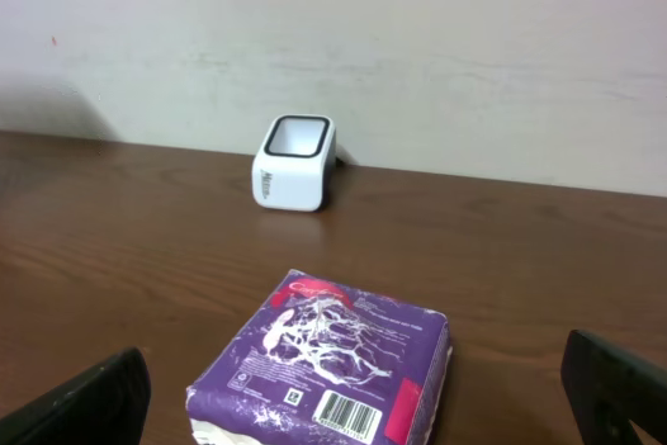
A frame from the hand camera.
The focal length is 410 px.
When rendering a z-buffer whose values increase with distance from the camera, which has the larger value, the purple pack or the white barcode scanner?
the white barcode scanner

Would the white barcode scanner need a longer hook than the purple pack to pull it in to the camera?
yes

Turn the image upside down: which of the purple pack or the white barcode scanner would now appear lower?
the white barcode scanner

